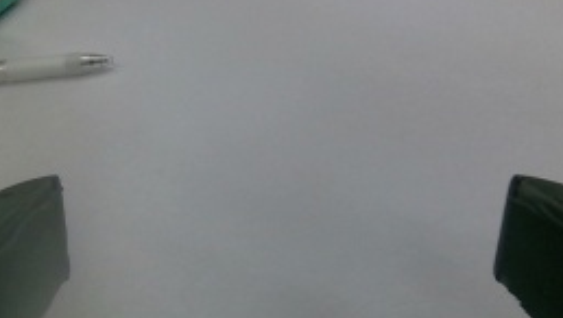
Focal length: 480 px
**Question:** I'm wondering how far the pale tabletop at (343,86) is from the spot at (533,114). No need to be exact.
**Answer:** approx 8 cm

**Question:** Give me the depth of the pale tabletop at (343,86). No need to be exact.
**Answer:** 24 cm, roughly.

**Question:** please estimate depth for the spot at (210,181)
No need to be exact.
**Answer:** Looks like 19 cm.

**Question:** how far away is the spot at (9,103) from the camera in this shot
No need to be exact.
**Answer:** The depth is 22 cm.

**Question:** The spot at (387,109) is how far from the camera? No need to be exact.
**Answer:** Roughly 22 cm from the viewpoint.

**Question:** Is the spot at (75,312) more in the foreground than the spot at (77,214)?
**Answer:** yes

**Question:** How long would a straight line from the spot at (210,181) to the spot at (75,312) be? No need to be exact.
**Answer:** The distance is about 7 cm.

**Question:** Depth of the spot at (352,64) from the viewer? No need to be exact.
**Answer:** Looks like 25 cm.

